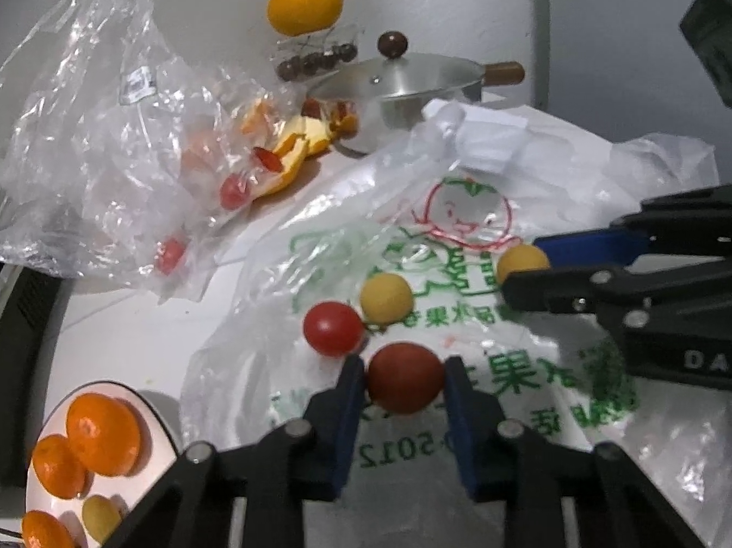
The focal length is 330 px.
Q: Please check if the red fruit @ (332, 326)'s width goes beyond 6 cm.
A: No.
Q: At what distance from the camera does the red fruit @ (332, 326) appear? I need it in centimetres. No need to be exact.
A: 14 cm.
